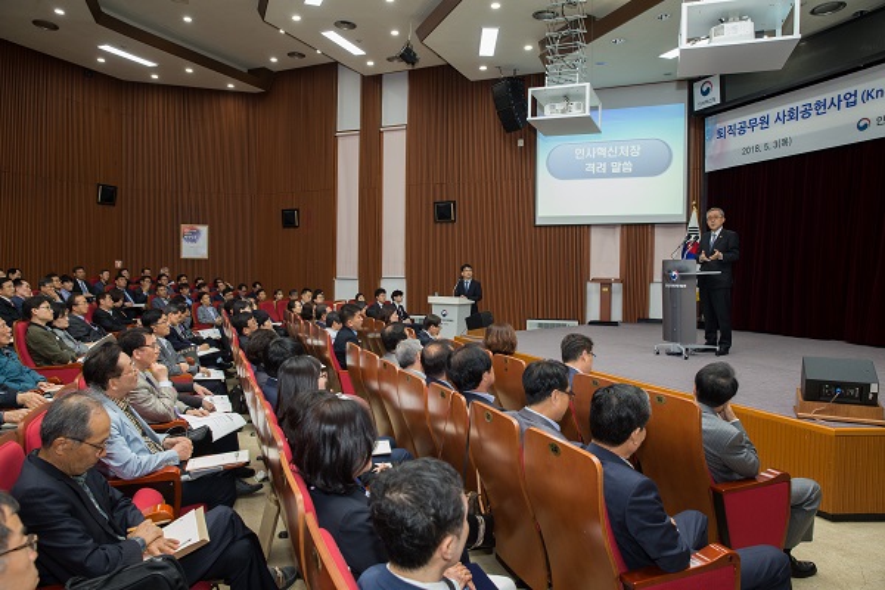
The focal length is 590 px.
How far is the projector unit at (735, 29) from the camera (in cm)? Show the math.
Edges: (709, 35), (754, 28)
Actual span ~ 36.6 cm
Span in pixels = sqrt((754 - 709)**2 + (35 - 28)**2) = 46 px
Distance from the camera = focal length * actual span / span in pixels = 590 * 36.6 / 46 = 469.4 cm
